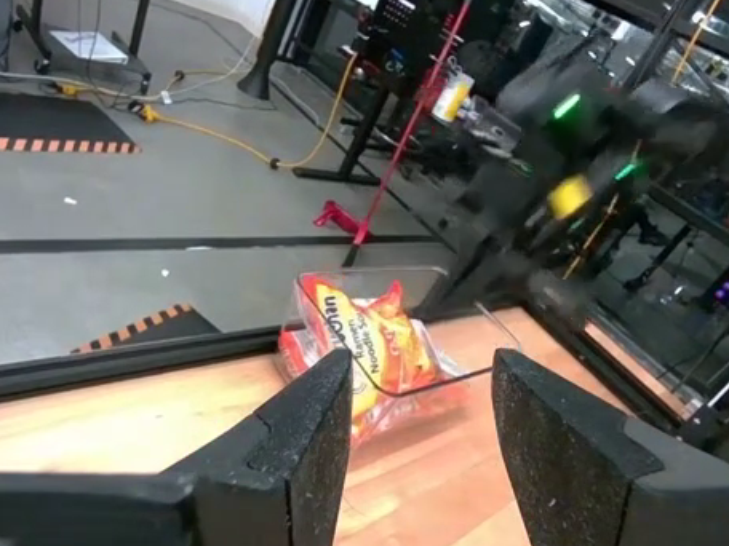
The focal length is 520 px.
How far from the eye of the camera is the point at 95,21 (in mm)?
2837

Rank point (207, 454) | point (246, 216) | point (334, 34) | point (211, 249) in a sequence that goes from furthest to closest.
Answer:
point (334, 34), point (246, 216), point (211, 249), point (207, 454)

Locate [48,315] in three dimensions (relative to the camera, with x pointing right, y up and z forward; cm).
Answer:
(-88.3, -11.8, 145.0)

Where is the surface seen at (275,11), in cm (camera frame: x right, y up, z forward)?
(-56.1, 165.5, 328.4)

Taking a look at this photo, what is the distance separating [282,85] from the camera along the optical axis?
3715 millimetres

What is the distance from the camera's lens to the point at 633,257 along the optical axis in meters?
3.27

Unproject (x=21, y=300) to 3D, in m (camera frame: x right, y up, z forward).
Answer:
(-0.958, -0.078, 1.447)

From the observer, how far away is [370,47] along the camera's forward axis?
237.4cm

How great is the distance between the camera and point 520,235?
16.47 inches

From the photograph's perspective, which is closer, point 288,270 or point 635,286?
point 288,270

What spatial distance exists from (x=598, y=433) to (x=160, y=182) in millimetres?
2375

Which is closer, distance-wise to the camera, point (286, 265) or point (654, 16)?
point (286, 265)

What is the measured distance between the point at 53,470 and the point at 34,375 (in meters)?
0.07

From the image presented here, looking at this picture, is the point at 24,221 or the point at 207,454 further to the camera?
the point at 24,221

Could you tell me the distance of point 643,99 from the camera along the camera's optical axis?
0.41m

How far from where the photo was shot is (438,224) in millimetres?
3234

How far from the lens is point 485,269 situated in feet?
1.47

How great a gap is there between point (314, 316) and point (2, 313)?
129.5 cm

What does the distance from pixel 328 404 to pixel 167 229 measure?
6.796 ft

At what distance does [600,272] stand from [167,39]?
3.30 metres

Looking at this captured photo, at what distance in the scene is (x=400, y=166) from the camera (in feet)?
11.89

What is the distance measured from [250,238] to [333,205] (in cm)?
58.2

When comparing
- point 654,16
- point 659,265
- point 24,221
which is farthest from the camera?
point 659,265
